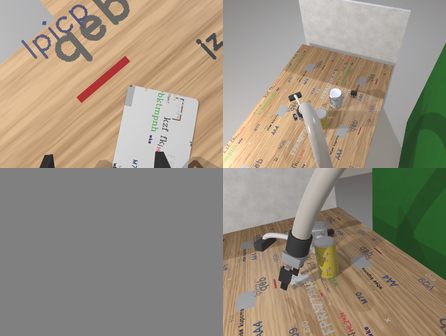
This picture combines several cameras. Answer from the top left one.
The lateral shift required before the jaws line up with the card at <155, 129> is 3.8 centimetres to the right.
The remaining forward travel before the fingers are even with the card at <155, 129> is 2.2 centimetres.
